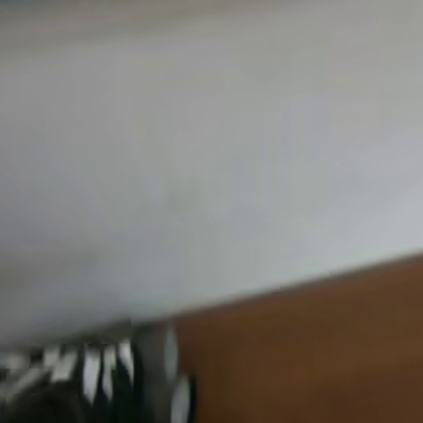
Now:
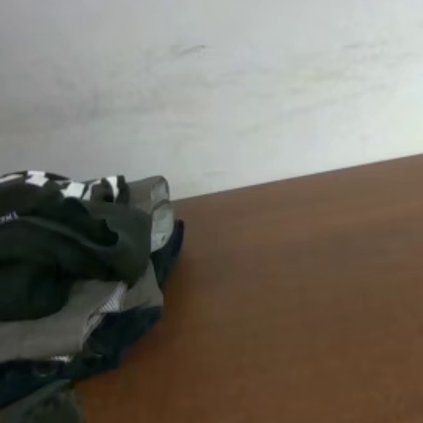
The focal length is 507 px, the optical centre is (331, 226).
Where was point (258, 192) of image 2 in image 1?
[254, 305]
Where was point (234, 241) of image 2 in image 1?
[238, 388]
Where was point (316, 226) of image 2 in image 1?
[313, 369]
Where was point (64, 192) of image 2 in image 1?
[82, 383]
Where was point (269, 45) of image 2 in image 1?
[263, 191]
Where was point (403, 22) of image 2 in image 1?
[397, 160]
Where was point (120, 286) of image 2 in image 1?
out of view
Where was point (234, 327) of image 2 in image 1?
out of view
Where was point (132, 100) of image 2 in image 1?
[128, 244]
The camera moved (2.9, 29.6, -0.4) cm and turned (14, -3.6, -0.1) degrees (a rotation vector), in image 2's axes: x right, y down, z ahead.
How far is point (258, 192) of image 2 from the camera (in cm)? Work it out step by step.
Same point in image 1: (254, 305)
Lens distortion: small
Without the rotation = (254, 305) rotated by (-14, 3.6, 0.1) degrees = (282, 438)
Shift in y = 438 - 192 = 246 px
Pixels from centre = 438 - 226 = 212 px
Depth = (focal length × move down - pixels from centre × move ahead) / shift = (507 × 29.6 - 212 × (-0.4)) / 246 = (15007.2 - (-84.8)) / 246 = 15092 / 246 = 61.3 cm
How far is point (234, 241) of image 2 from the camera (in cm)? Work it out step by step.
Same point in image 1: (238, 388)
Lens distortion: small
Without the rotation = (238, 388) rotated by (-14, 3.6, 0.1) degrees = (261, 537)
Shift in y = 537 - 241 = 296 px
Pixels from centre = 537 - 226 = 311 px
Depth = (focal length × move down - pixels from centre × move ahead) / shift = (507 × 29.6 - 311 × (-0.4)) / 296 = (15007.2 - (-124.4)) / 296 = 15131.6 / 296 = 51.1 cm
